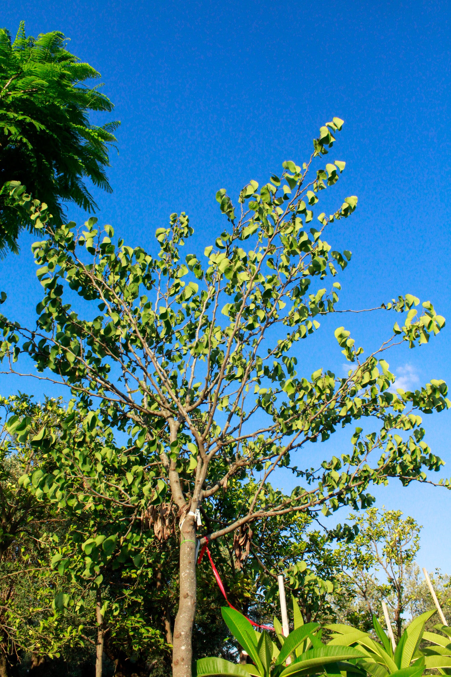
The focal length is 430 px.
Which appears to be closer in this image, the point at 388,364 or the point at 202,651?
the point at 388,364

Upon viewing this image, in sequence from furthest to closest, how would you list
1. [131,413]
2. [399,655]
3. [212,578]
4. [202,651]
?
1. [202,651]
2. [212,578]
3. [131,413]
4. [399,655]

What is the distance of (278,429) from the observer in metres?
6.13

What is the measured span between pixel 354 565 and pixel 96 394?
23462 mm

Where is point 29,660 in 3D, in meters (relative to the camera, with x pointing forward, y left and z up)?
(23.91, 10.80, -17.77)

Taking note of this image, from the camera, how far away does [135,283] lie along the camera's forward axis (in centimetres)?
623

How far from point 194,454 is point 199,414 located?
1.48 metres

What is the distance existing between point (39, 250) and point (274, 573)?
5390 mm

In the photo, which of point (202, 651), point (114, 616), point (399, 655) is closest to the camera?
point (399, 655)

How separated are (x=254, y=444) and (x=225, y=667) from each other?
2738 millimetres

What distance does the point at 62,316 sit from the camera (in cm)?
543

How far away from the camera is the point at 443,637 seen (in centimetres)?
715

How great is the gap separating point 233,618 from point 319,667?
99cm

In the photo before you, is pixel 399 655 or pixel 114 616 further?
pixel 114 616

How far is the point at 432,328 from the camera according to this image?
5277 millimetres

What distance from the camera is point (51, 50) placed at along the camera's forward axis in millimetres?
8523

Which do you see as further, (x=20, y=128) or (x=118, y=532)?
(x=20, y=128)

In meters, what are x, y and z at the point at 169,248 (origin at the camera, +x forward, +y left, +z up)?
(7.40, 0.96, 1.54)

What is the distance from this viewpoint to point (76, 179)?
9641 mm

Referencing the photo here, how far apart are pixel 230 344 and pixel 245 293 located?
2.35 ft

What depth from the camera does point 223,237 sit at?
5.99m

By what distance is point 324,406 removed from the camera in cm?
559

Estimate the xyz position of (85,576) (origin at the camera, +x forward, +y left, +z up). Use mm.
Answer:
(5422, 1756, -2973)
